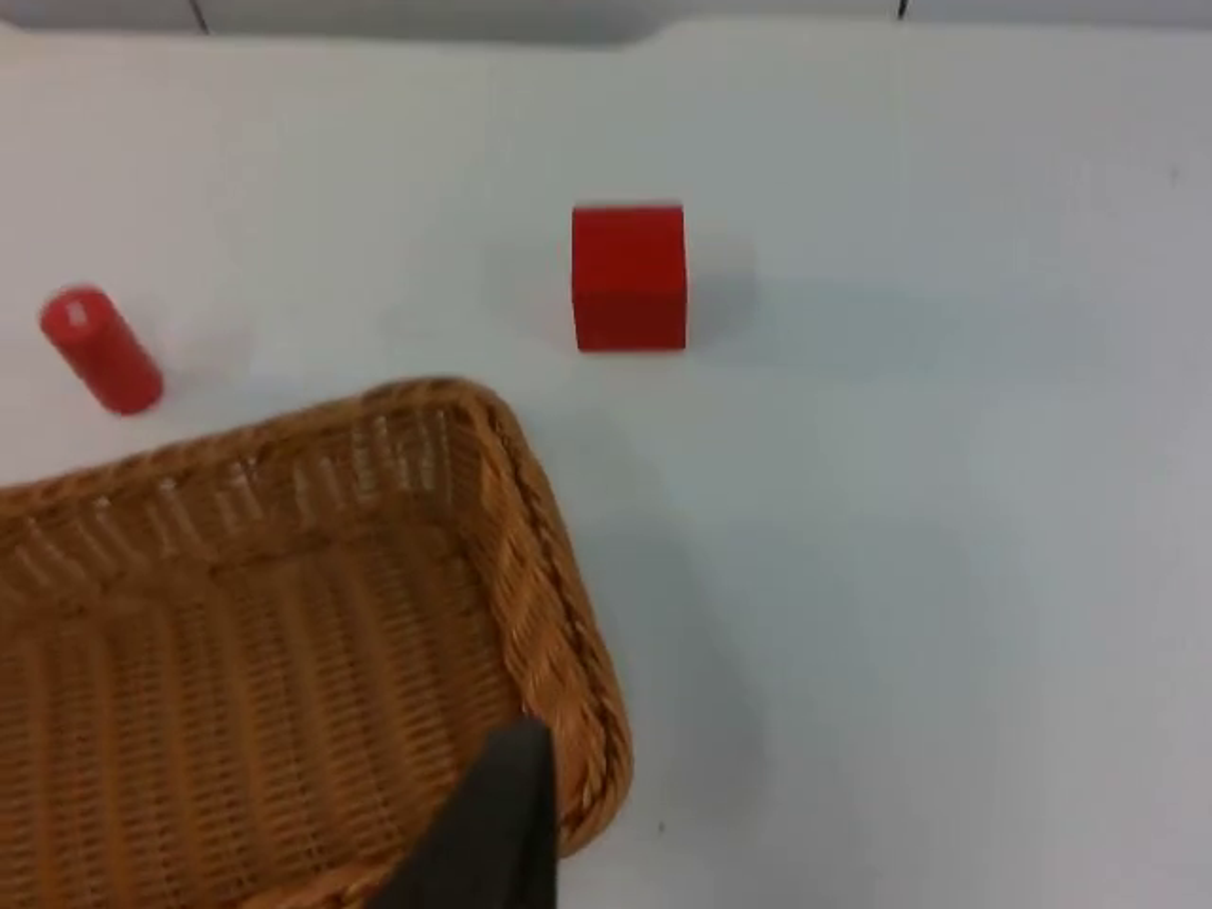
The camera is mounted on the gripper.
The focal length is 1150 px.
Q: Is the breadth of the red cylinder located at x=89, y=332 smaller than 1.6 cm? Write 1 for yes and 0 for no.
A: 0
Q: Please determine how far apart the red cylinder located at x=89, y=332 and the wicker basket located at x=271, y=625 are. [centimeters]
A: 14.3 cm
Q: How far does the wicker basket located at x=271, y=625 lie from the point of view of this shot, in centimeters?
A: 45.2 cm
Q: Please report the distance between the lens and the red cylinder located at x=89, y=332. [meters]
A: 0.473 m
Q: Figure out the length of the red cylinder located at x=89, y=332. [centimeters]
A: 6.1 cm
